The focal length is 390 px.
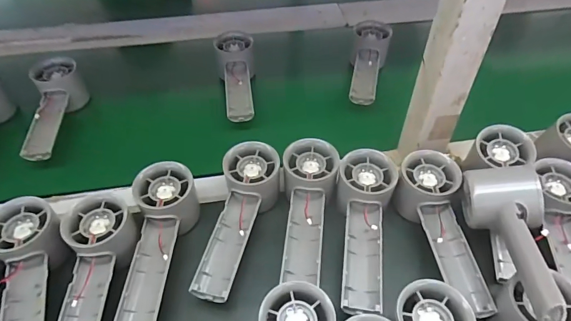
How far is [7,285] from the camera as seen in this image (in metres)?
0.332

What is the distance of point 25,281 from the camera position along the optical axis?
0.337m

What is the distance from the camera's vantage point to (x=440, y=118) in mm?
398

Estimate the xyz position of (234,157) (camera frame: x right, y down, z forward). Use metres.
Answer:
(-0.053, -0.003, 0.403)

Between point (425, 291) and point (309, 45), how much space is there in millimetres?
843

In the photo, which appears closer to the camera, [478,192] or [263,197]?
[478,192]

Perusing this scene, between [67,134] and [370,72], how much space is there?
0.419m

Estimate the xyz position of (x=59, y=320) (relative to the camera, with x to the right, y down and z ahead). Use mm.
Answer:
(-184, 130, 315)

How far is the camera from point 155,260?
35.8cm

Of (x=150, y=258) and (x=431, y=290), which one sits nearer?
(x=431, y=290)

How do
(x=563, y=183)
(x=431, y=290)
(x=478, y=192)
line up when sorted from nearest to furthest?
(x=431, y=290) < (x=478, y=192) < (x=563, y=183)

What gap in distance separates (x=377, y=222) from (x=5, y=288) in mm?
335

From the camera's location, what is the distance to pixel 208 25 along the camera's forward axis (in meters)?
0.663

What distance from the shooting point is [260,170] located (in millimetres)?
398

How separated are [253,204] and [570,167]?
31.4cm

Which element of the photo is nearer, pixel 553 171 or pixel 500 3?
pixel 500 3

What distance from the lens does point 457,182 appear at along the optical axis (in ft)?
1.240

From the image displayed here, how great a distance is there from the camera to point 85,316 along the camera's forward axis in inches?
12.62

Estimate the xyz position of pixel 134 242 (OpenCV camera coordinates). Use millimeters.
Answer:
(-141, 77, 360)

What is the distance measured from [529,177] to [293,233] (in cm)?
21.5

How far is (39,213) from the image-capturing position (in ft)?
1.190

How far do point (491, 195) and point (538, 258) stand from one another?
71 millimetres

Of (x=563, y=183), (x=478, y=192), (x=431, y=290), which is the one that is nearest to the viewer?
(x=431, y=290)
